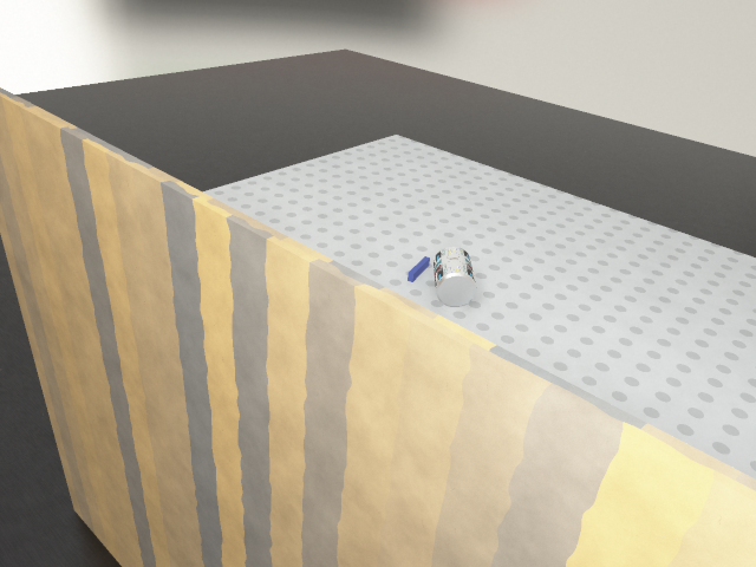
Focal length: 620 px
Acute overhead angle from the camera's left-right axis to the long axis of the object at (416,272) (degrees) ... 62
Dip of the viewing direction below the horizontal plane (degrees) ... 31
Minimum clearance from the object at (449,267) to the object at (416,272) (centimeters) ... 2.5
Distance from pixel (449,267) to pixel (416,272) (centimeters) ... 10.0
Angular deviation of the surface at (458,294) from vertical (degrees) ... 0
